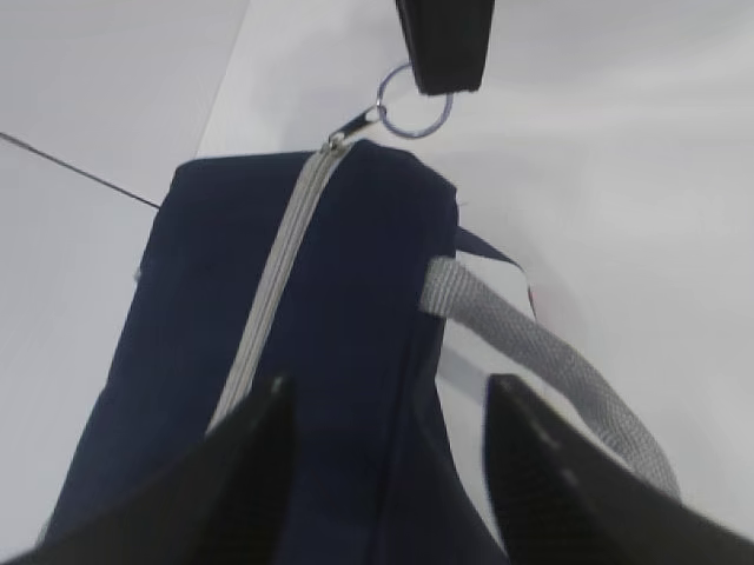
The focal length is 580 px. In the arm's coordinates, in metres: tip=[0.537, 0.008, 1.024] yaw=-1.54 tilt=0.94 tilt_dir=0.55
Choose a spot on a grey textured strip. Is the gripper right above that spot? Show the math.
Grey textured strip: at (456, 294)
Spot straight below the gripper: (646, 479)
Error right in the image ≈ -0.002 m
Error up in the image ≈ 0.040 m
Image right, in the arm's axes = (cos(yaw), sin(yaw)) = (cos(-1.54), sin(-1.54)) = (0.031, -1.000)
Image up, in the arm's axes = (-sin(yaw), cos(yaw)) = (1.000, 0.031)
Move = error right · image right + error up · image up = -0.002 · (0.031, -1.000) + 0.040 · (1.000, 0.031) = (0.040, 0.003) m
New position = tip + move = (0.537, 0.008) + (0.040, 0.003) = (0.577, 0.011) m
Length of the move = √(0.040² + 0.003²) = 0.040 m
Lined up (within 0.02 m)? 0.040 ≥ 0.02, so no
